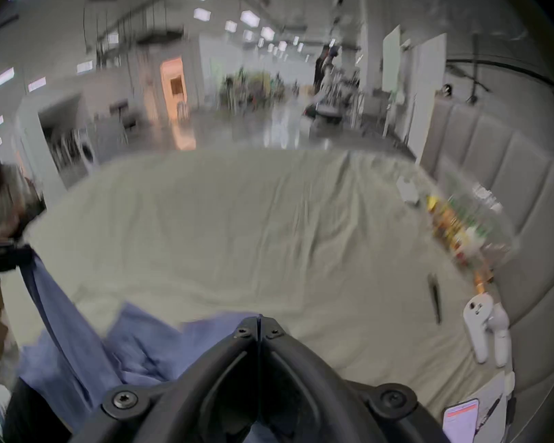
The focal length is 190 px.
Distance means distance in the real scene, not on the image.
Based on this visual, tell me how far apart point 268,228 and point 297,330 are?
0.742 ft

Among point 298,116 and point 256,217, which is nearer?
point 256,217

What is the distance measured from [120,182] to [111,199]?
0.578ft

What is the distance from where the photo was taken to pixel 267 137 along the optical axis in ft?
9.24

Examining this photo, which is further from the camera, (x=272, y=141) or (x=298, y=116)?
(x=298, y=116)

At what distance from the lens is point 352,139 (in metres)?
2.69

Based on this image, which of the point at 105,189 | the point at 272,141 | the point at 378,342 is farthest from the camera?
the point at 272,141

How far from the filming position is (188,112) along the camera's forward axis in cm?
568.9

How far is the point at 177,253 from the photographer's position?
36.2 cm

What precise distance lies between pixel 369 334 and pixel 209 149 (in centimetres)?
94.7

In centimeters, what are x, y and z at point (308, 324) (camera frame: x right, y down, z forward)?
(4.9, 15.0, 25.7)

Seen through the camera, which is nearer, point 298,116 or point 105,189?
point 105,189

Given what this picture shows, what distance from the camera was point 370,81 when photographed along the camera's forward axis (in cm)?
377.1

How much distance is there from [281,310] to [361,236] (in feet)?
0.78

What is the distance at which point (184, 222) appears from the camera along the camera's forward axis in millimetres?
439

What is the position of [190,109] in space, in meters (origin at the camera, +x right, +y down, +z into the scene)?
(-2.946, -4.055, 5.701)

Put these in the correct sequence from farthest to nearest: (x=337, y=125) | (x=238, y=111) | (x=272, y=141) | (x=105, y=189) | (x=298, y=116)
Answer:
(x=238, y=111) > (x=298, y=116) > (x=337, y=125) > (x=272, y=141) > (x=105, y=189)

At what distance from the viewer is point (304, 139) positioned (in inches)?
103.94

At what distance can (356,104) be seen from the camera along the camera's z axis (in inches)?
137.12

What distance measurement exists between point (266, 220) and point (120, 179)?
0.80 metres

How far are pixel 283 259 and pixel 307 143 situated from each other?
2447 millimetres

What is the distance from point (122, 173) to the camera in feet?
2.54

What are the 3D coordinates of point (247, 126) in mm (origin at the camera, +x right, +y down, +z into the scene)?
(-564, -1921, 3584)
